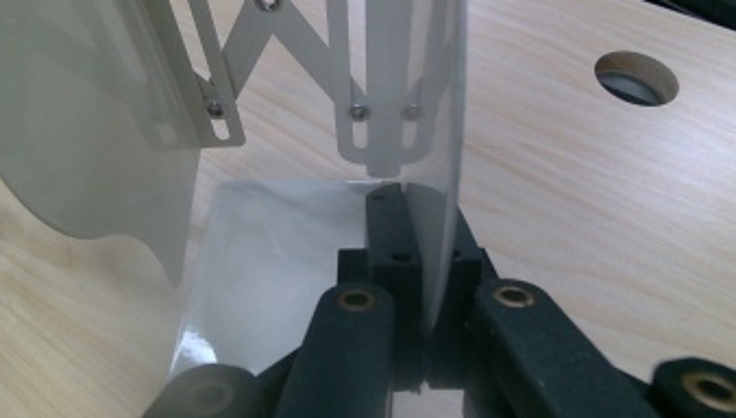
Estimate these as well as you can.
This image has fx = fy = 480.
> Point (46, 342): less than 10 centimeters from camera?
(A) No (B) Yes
A
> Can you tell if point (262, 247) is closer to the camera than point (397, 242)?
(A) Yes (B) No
B
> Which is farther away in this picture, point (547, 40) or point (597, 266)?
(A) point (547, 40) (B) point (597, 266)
A
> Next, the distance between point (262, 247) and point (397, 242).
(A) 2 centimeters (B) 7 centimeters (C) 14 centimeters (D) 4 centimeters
C
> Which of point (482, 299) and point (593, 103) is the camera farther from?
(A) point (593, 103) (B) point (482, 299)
A
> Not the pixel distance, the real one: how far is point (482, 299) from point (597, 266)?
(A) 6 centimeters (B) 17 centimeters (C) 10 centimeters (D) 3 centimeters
B
